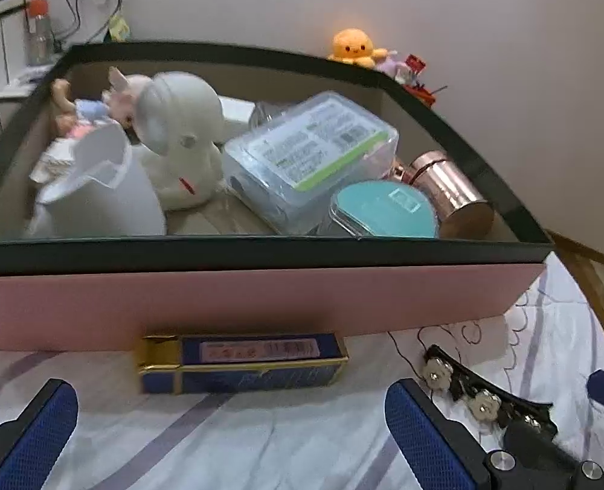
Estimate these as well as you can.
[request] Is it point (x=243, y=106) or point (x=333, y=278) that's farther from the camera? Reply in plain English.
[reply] I'd go with point (x=243, y=106).
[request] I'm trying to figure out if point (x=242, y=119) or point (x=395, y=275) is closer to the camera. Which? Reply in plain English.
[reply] The closer one is point (x=395, y=275).
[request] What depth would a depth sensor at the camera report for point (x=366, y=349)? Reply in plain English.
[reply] Looks like 16.6 cm.
